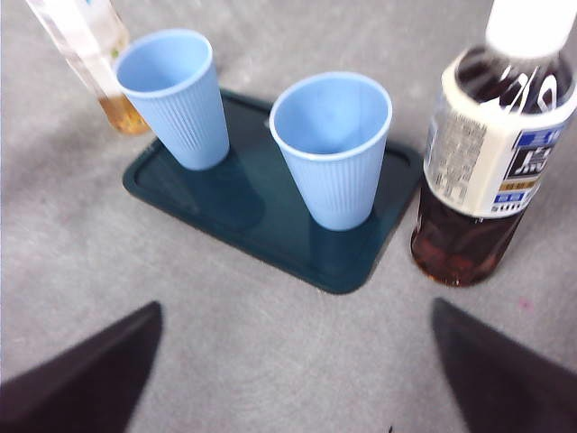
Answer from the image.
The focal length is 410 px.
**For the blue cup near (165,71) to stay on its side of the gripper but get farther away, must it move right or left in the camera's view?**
left

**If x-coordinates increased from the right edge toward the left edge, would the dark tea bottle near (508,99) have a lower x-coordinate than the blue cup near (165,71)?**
yes

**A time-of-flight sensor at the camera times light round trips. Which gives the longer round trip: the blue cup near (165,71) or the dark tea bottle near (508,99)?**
the blue cup

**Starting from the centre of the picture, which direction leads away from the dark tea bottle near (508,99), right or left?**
left

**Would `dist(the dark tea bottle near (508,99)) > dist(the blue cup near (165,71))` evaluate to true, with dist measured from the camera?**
no

